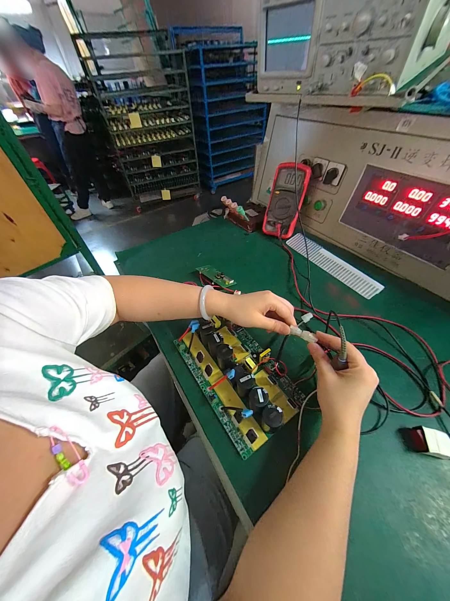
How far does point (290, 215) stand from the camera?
612mm

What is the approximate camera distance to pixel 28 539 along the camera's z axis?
0.14m

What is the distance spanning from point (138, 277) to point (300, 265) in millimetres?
406

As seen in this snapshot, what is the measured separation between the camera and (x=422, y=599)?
0.719ft

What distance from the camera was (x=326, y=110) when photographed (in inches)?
20.51

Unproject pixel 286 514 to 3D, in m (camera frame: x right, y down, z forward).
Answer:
(0.070, 0.243, 0.236)

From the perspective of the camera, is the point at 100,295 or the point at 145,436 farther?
the point at 100,295

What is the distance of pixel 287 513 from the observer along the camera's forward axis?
0.773ft

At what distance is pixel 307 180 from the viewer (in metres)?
0.57

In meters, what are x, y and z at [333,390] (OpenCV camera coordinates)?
(0.142, 0.117, 0.271)

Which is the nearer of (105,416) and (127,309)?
(105,416)

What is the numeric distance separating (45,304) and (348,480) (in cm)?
40.7

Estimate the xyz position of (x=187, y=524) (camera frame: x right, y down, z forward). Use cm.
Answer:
(-4.8, 28.0, 26.0)

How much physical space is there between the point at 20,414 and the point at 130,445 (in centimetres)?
11.7

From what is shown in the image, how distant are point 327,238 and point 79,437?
2.219 ft

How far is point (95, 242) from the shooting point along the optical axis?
7.076 feet

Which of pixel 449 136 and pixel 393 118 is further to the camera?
pixel 393 118

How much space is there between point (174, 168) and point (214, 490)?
288.8 cm

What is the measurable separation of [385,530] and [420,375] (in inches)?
9.15

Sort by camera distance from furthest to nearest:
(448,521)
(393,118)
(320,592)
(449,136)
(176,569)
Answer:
(393,118), (449,136), (448,521), (176,569), (320,592)

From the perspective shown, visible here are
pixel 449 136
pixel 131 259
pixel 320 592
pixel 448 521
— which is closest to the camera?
pixel 320 592

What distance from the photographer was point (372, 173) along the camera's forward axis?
0.48 m

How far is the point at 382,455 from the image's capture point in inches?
11.81
